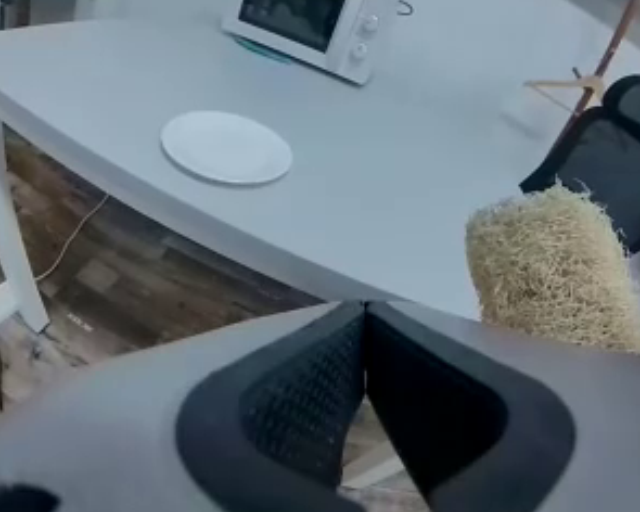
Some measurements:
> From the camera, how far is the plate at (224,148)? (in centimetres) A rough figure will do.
36
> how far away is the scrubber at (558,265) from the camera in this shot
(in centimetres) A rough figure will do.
10
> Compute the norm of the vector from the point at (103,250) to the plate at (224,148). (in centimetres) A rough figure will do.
96
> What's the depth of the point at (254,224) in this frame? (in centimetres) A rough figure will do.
30
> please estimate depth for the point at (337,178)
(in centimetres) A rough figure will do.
40
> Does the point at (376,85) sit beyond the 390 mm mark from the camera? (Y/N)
Y
